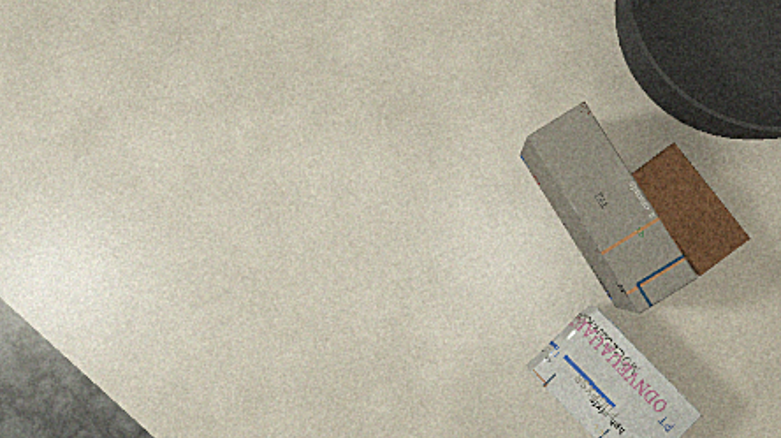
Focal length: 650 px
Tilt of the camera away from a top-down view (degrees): 9
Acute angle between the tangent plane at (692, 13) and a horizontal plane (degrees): 0
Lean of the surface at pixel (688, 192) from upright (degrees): 90
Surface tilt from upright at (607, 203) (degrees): 90
